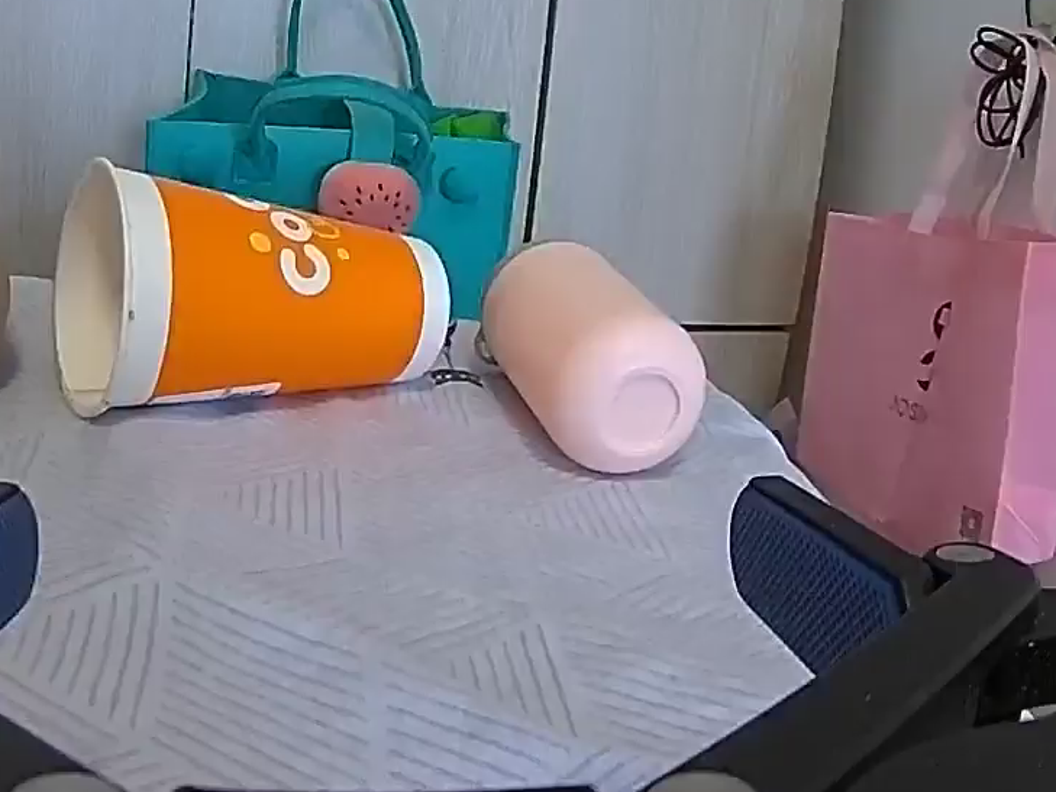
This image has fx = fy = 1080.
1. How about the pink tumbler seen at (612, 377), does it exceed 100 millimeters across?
no
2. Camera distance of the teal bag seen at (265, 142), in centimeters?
81.6 centimeters.
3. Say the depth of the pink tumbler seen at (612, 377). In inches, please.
It's about 13.6 inches away.
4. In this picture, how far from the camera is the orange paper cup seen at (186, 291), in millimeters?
About 343 millimeters.
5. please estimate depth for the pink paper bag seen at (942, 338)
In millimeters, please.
I'd estimate 807 millimeters.
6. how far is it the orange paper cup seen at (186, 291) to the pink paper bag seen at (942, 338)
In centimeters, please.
Best guess: 70.5 centimeters.
